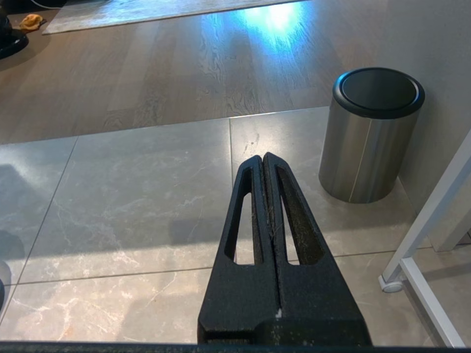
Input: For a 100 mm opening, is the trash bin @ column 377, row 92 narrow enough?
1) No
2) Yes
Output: 1) No
